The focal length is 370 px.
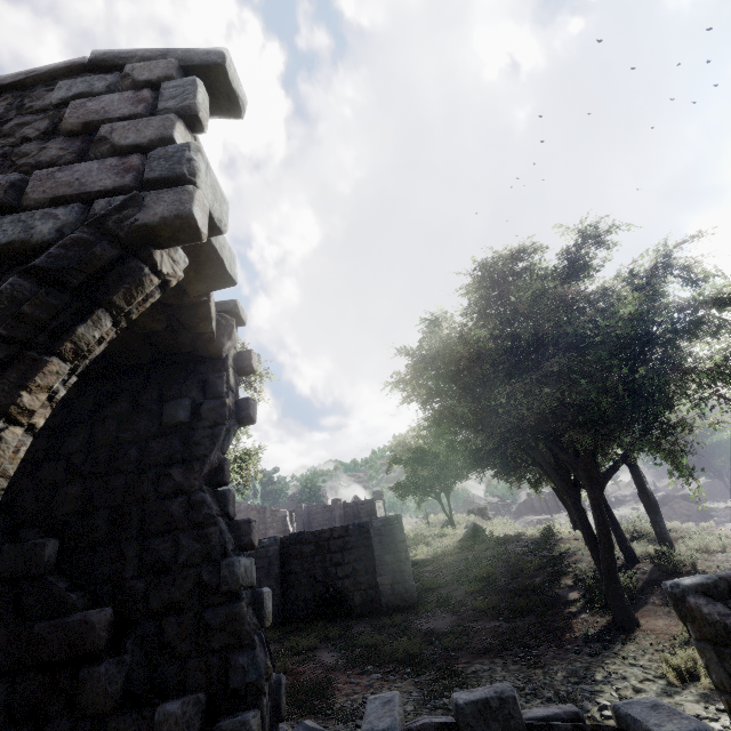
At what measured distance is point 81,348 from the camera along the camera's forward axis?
6.63ft

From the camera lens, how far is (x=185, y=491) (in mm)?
4582

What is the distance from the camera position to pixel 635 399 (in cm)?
828

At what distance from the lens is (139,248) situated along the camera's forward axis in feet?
7.00

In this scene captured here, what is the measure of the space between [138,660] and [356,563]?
38.1ft

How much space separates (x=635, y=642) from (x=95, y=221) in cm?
1136

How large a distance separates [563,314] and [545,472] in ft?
16.7

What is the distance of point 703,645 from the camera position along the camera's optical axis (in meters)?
3.88

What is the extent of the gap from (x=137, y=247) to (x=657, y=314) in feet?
25.1

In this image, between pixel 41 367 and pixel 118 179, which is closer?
pixel 41 367

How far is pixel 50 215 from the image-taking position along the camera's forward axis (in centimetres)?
216

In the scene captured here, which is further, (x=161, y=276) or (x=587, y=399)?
(x=587, y=399)

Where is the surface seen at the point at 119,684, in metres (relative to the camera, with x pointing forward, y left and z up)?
(3.48, 2.35, -3.04)

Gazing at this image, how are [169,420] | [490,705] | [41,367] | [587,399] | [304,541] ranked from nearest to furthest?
[41,367], [490,705], [169,420], [587,399], [304,541]

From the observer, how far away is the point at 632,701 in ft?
11.8

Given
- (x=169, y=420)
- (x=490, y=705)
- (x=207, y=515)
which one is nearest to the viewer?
(x=490, y=705)

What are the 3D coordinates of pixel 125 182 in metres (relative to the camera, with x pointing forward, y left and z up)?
(2.25, 1.48, 1.13)

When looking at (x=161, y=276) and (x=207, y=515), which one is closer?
(x=161, y=276)

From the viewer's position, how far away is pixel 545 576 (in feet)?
40.7

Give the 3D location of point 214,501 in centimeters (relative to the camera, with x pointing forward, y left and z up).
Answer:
(464, 192, -173)

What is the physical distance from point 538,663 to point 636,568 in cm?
573

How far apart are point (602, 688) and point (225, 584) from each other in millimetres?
7045

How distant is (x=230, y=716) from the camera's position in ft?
11.1
